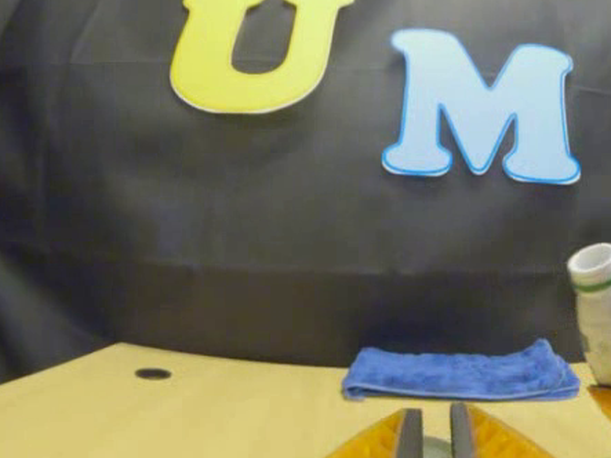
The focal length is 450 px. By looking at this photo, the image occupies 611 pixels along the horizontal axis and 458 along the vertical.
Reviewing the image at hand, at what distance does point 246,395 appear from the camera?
1.987 ft

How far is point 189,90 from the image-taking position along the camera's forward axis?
0.798m

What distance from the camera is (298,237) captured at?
0.765 metres

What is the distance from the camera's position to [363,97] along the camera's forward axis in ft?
2.546

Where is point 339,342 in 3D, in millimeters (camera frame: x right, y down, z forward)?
(54, 230, 765)

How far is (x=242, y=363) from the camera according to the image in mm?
772

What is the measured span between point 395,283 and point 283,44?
21.96 inches

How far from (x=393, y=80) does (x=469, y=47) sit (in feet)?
0.596

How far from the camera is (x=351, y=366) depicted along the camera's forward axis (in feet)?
2.262

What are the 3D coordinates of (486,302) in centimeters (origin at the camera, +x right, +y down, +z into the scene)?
(31.6, 15.3, 72.4)

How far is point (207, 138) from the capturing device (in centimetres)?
79.1

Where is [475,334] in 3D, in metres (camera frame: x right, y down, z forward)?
(0.296, 0.219, 0.726)

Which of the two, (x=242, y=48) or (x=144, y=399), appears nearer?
(x=144, y=399)

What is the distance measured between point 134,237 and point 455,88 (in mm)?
681

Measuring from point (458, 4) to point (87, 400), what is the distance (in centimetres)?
104.0

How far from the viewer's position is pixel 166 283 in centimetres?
79.2

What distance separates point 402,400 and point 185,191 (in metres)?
0.542

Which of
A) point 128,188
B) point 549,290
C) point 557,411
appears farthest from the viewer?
point 128,188

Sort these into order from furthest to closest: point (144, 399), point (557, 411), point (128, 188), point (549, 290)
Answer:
point (128, 188), point (549, 290), point (144, 399), point (557, 411)

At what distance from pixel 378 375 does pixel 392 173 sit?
390mm

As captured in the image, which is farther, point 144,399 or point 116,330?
point 116,330

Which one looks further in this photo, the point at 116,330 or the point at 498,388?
the point at 116,330

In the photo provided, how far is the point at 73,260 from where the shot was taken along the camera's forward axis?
80.1 centimetres
